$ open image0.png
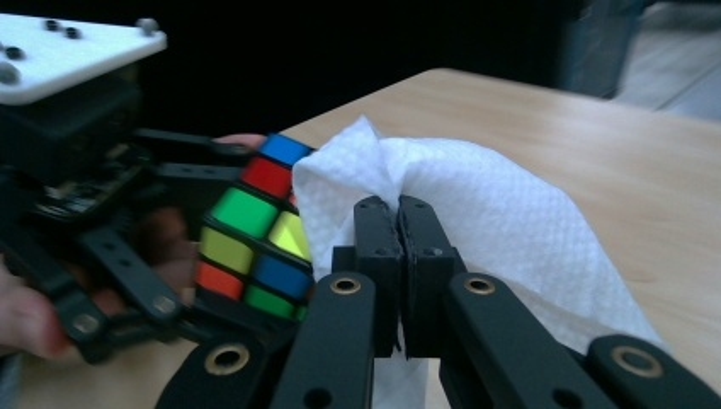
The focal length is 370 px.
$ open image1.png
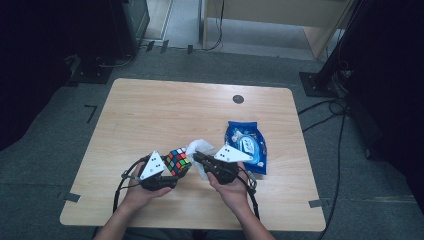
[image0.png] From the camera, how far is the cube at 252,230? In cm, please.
13.2 centimetres
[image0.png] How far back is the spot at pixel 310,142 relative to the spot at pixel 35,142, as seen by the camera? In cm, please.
34.6 centimetres
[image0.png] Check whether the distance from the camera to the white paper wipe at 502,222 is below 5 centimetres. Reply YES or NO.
NO
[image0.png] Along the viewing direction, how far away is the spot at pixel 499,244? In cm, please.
11.8 centimetres
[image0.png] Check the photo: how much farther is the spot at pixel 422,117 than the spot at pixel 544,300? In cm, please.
36.1 centimetres
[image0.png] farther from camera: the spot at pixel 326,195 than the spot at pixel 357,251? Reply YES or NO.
YES
